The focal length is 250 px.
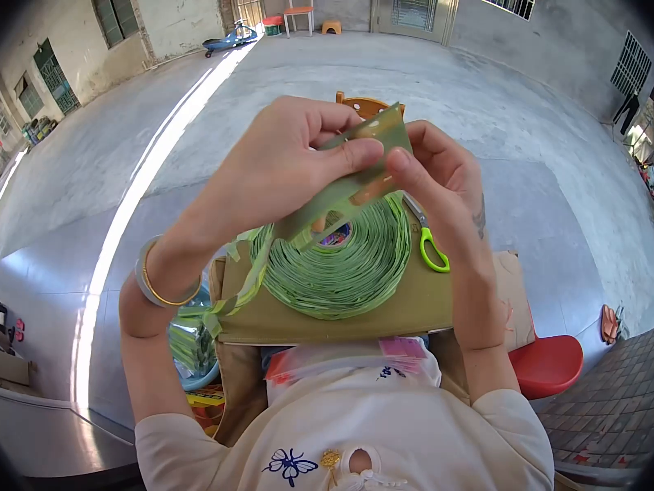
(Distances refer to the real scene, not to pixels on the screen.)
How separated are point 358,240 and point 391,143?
300 millimetres

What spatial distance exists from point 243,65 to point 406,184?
9.451 ft

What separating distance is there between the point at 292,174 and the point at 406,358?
0.359 meters

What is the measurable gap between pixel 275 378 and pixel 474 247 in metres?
0.370

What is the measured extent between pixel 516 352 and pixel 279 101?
2.502ft

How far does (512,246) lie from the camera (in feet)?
3.376

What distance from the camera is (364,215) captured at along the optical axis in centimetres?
46.7

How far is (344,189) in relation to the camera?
0.514 ft

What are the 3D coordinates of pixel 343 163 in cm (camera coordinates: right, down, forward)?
(0.9, -4.7, 13.8)

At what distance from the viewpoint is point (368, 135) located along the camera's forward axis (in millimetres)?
147

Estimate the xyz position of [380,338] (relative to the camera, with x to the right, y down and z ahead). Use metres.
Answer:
(0.095, 0.166, 0.419)

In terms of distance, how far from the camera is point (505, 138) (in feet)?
4.905

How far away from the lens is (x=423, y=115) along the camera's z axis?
152.7 centimetres

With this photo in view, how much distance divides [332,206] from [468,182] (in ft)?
0.307

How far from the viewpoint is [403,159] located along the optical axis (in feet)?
0.451

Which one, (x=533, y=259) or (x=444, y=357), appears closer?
(x=444, y=357)

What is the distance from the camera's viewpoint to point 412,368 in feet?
1.169

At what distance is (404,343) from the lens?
40.9cm

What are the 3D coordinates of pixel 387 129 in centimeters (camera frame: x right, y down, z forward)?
(3.8, -7.3, 14.4)
